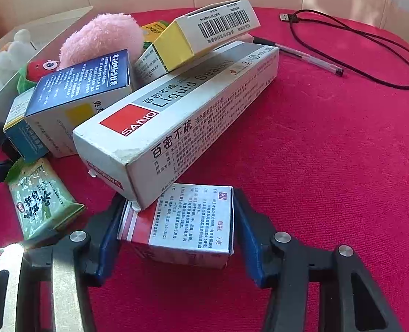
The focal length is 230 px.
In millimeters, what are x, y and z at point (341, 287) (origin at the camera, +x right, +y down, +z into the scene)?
(45, 40, 55)

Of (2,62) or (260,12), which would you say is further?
(260,12)

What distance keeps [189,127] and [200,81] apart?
3.6cm

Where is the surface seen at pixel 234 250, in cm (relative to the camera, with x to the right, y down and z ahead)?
(1.7, 4.6, 11.8)

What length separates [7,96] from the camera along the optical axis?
6.60 inches

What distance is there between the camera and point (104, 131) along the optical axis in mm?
88

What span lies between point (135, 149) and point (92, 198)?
0.082 m

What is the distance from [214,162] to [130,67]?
8.7cm

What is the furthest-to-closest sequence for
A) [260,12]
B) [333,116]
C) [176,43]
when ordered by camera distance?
[260,12]
[333,116]
[176,43]

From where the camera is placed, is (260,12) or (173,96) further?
(260,12)

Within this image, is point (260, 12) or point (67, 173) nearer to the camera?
point (67, 173)

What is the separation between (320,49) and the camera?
0.227 m

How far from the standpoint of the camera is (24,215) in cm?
11.5

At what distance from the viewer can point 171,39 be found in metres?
0.100

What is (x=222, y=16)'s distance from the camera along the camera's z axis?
100 millimetres

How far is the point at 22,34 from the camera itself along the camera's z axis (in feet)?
0.634

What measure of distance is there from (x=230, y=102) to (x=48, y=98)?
120 mm

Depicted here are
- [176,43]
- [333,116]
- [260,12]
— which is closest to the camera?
[176,43]

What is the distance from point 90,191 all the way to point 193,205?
8.4 centimetres

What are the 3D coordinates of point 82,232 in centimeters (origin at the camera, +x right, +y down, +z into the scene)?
(-4.6, 2.7, 7.6)

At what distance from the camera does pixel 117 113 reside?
98 mm

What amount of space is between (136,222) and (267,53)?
149 mm

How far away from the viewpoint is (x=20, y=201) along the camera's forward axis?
121 mm
